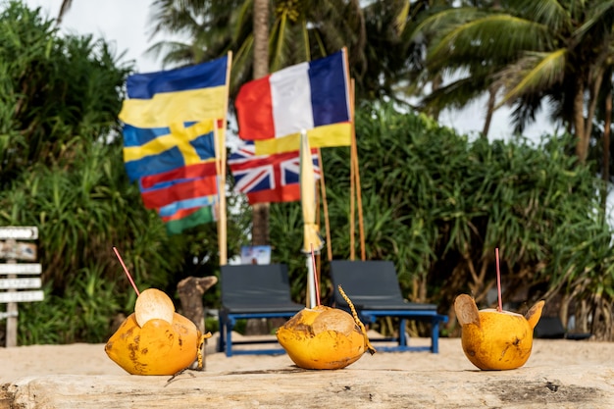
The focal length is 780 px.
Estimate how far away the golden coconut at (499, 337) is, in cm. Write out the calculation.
Opposite edges: (453, 306), (544, 306)
Real size ≈ 33.0 cm
Apparent size = 544 − 453 = 91 px
Depth = focal length × real size / apparent size = 780 × 33.0 / 91 = 282.9 cm
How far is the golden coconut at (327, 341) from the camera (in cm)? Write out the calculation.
Opposite edges: (277, 339), (367, 339)
Real size ≈ 31.2 cm
Apparent size = 367 − 277 = 90 px
Depth = focal length × real size / apparent size = 780 × 31.2 / 90 = 270.4 cm
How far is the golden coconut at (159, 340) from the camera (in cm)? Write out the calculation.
Opposite edges: (104, 346), (199, 344)
Real size ≈ 31.9 cm
Apparent size = √((199 − 104)² + (346 − 344)²) = 95 px
Depth = focal length × real size / apparent size = 780 × 31.9 / 95 = 261.9 cm
